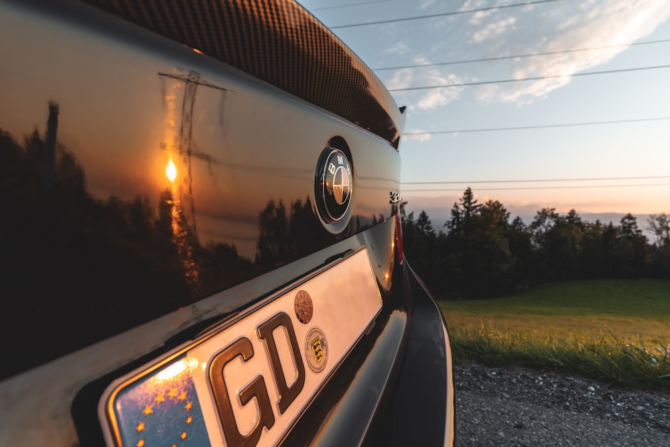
The image puts the round car badge at (333,185) at a depth of 18 in.
The estimated depth of the circular sticker on plate at (316,350) from the camera is 17 in.
Going straight from the circular sticker on plate at (316,350) to the round car badge at (333,185) covers 7 in.
Comparing the spot at (275,29) and the spot at (165,62), the more distant object is the spot at (275,29).
